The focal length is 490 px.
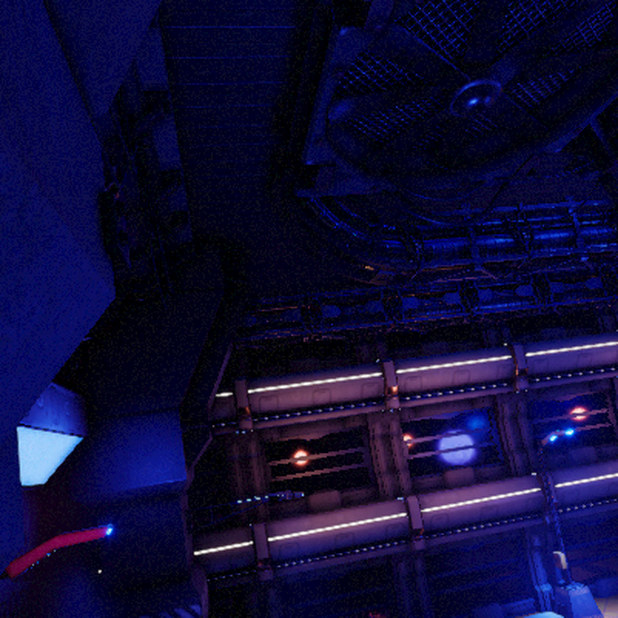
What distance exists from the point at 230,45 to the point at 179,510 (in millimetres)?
9857

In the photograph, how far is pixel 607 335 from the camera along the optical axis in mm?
18736

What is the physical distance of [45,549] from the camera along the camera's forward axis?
6.24m

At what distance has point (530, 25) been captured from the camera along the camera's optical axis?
7429 millimetres

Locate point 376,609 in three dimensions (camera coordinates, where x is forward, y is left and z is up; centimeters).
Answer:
(1548, -229, -1020)

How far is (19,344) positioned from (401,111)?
8289 mm

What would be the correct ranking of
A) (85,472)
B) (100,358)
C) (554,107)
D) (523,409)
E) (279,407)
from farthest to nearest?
(523,409), (279,407), (100,358), (85,472), (554,107)

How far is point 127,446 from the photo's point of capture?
11.6 m

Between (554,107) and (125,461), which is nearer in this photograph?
(554,107)

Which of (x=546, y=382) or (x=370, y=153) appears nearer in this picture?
(x=370, y=153)

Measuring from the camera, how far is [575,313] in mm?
20150

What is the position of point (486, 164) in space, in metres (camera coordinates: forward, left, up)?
(10.07, -3.44, 2.72)

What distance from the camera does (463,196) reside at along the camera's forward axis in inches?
399

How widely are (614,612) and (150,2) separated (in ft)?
66.1

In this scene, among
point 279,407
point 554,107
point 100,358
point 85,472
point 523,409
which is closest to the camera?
point 554,107

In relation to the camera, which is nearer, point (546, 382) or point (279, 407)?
point (279, 407)

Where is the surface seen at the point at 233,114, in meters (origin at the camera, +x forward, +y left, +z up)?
(9.17, 1.33, 3.31)

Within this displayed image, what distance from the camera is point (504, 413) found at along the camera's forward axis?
17730 mm

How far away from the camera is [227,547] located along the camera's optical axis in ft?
46.8

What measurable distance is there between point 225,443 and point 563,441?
12746mm

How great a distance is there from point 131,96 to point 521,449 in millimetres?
16648

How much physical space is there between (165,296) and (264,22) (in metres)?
7.22

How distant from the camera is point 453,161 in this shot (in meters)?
10.0
